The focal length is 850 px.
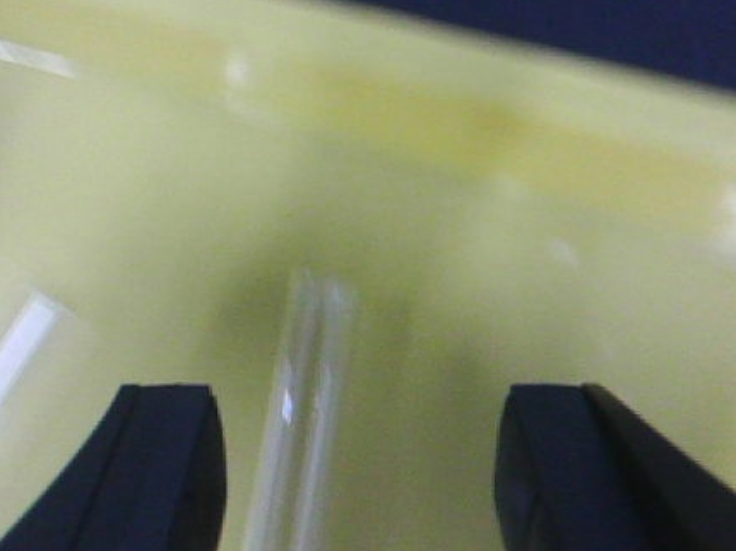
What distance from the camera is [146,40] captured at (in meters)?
0.231

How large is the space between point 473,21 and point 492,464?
0.124 metres

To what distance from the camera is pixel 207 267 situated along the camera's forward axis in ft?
0.793

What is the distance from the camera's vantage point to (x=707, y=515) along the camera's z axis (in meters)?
0.080

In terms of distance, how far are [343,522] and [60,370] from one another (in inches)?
3.60

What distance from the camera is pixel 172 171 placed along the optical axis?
0.819ft

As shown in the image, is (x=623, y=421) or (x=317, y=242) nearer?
(x=623, y=421)

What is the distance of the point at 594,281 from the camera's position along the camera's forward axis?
22.3 centimetres

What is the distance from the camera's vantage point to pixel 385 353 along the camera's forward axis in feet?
0.748

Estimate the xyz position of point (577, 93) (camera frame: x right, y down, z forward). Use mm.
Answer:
(51, -44, 204)

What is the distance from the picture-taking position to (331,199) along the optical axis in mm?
240

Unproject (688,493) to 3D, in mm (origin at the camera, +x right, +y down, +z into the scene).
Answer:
(31, 21, 84)

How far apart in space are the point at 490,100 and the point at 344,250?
2.35 inches

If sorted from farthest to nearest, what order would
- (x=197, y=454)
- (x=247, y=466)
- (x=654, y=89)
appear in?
(x=247, y=466), (x=654, y=89), (x=197, y=454)

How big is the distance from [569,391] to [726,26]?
168mm

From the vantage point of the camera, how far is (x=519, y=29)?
0.240 metres

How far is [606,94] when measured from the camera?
204mm

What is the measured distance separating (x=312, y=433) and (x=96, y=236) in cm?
8.8

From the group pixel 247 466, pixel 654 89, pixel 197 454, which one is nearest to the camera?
pixel 197 454

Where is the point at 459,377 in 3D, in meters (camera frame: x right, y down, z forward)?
(0.024, 0.027, 0.223)

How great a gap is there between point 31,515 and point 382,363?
5.87 inches

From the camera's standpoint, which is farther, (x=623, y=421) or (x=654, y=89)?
(x=654, y=89)
